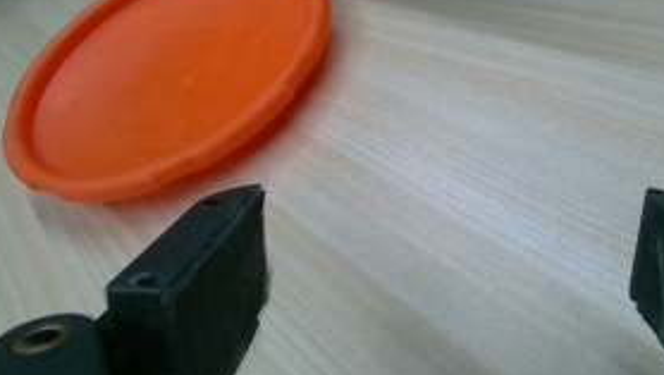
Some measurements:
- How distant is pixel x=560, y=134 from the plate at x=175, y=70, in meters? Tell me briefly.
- Measured in 3D, the distance from the plate at x=175, y=70 to pixel x=560, y=134 is 0.178 m.
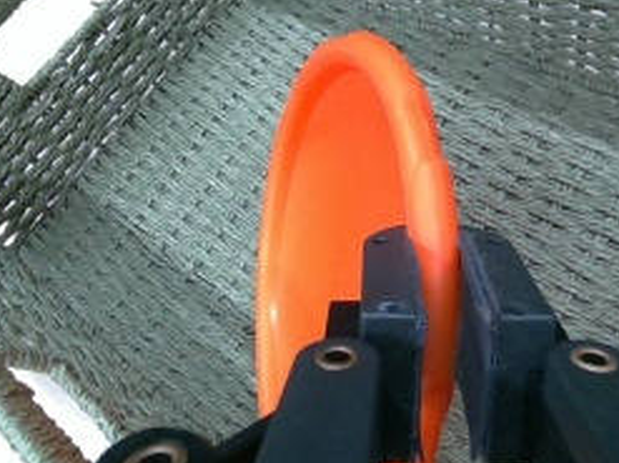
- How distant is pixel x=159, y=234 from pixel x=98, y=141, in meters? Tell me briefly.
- Measured in 3D, the distance from pixel x=98, y=141 to pixel x=159, y=234 is 0.083 m.
